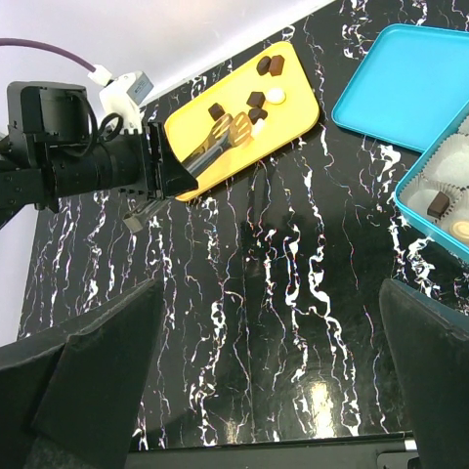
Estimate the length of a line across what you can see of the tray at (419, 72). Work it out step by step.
True size ≈ 18.9 cm
Edges: (380, 138), (449, 30)
Size in the image = √((449 − 380)² + (138 − 30)²) = 128 px
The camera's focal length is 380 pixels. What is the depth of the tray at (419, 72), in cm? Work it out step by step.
Depth = focal length × true size / size in the image = 380 × 18.9 / 128 = 56.1 cm
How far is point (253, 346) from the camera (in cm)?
54.7
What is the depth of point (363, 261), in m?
0.51
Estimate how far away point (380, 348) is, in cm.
46.4
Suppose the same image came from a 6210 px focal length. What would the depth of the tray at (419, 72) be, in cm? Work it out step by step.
Depth = focal length × true size / size in the image = 6210 × 18.9 / 128 = 916.9 cm
